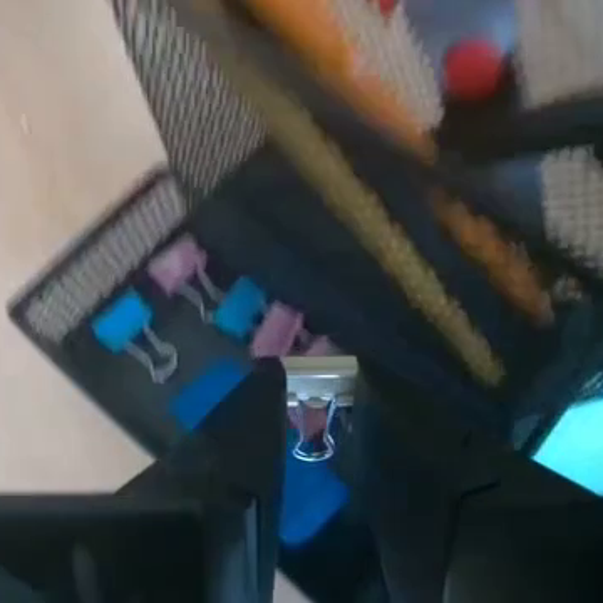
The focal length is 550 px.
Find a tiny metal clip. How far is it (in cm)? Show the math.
Pixel: (123, 324)
Opposite edges: (109, 307), (170, 376)
Apparent span = √((170 − 109)² + (376 − 307)²) = 92 px
Physical span ≈ 2.7 cm
Depth = focal length × physical span / apparent span = 550 × 2.7 / 92 = 16.1 cm
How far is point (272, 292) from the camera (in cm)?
15.3
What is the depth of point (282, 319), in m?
0.153
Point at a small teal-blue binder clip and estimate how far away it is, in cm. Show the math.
Pixel: (242, 309)
Opposite edges: (228, 332), (255, 283)
Apparent span = √((255 − 228)² + (332 − 283)²) = 56 px
Physical span ≈ 1.6 cm
Depth = focal length × physical span / apparent span = 550 × 1.6 / 56 = 15.7 cm
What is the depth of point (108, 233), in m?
0.135
